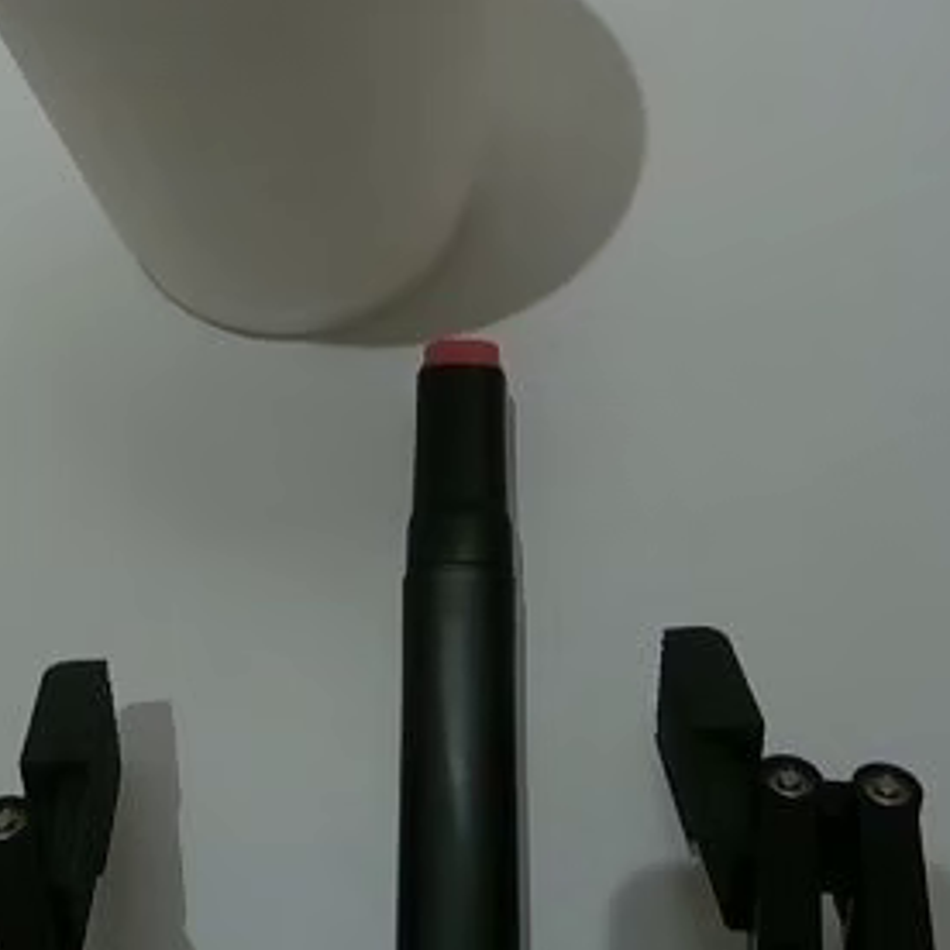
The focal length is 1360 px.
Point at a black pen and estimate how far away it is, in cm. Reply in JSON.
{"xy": [456, 600], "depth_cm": 17.7}
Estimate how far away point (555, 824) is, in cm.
17.7
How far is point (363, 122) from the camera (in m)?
0.17
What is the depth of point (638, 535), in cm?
19.5
